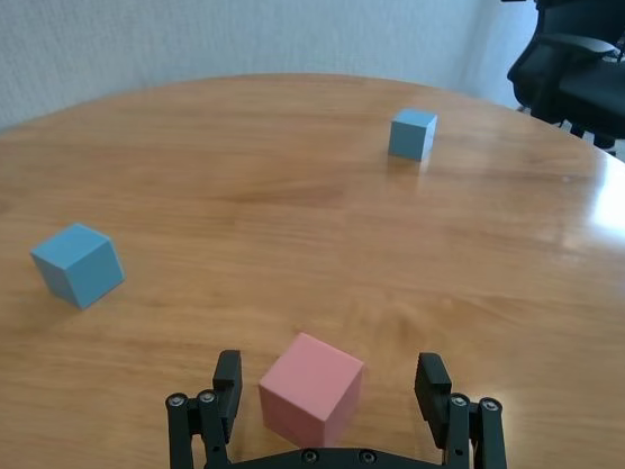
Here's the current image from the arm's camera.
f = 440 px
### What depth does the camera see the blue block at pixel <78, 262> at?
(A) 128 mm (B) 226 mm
(B)

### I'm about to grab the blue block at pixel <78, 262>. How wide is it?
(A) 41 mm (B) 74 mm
(A)

